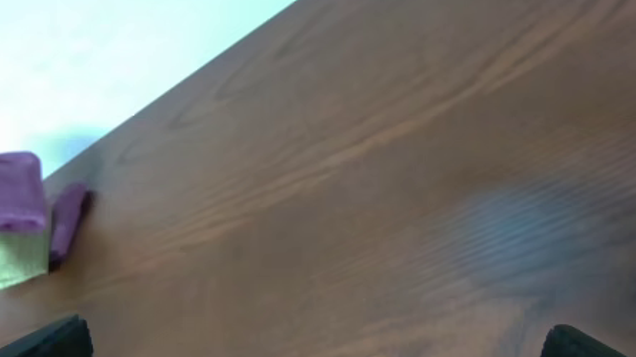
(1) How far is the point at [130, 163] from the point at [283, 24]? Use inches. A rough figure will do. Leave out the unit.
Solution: 12
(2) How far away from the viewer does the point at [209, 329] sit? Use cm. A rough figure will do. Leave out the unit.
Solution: 42
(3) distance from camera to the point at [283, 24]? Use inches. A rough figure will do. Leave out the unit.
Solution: 26
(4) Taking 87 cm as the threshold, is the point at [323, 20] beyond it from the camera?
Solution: nope
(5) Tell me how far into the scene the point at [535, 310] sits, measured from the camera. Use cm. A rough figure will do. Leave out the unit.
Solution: 28
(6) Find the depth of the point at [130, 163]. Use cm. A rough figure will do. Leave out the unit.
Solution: 69
